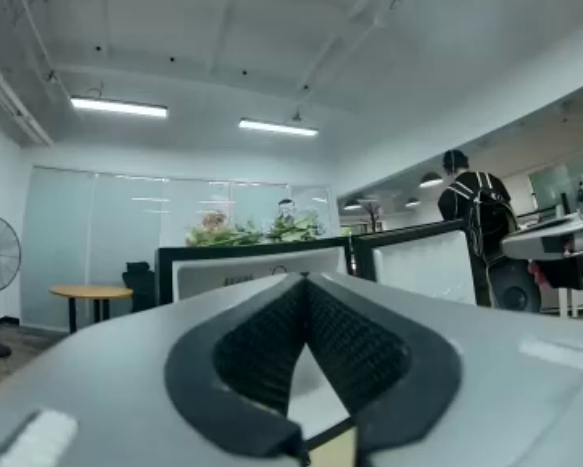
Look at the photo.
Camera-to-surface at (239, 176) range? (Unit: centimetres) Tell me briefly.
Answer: 499 cm or so.
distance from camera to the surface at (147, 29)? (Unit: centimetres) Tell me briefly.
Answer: The surface at (147, 29) sits about 227 cm away.
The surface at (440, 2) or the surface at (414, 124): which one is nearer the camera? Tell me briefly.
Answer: The surface at (440, 2) sits closer.
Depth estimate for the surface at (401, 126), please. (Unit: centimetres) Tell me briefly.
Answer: 384 cm.
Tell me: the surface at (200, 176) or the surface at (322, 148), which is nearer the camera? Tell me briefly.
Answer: The surface at (200, 176) is closer.
